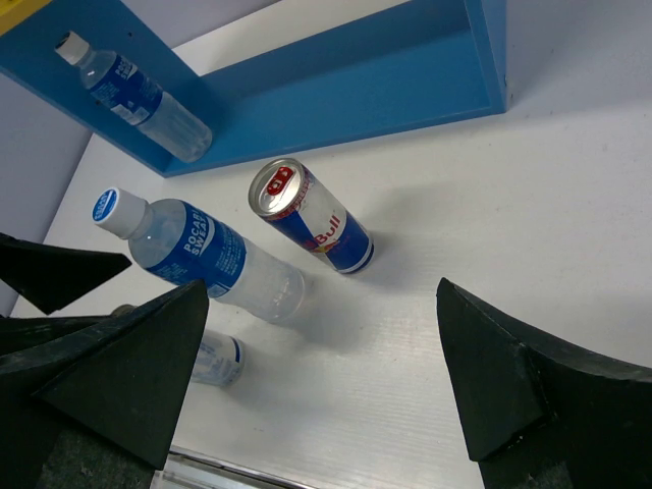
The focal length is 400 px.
Can you tell if point x=48, y=414 is more than 3 centimetres away from the camera?
Answer:
Yes
Can you tell if point x=88, y=83 is more than 60 centimetres away from the camera?
Answer:
No
Can you tell if point x=261, y=69 is more than 50 centimetres away from the camera?
Answer:
Yes
Can you tell if point x=197, y=215 is more than 22 centimetres away from the camera?
Answer:
Yes
Can you tell if point x=48, y=441 is more than 13 centimetres away from the camera?
Answer:
No
Can you tell if point x=380, y=290 is more than 29 centimetres away from the camera?
Answer:
Yes
Judge whether point x=631, y=65 lies more than 60 centimetres away from the camera.
Answer:
No
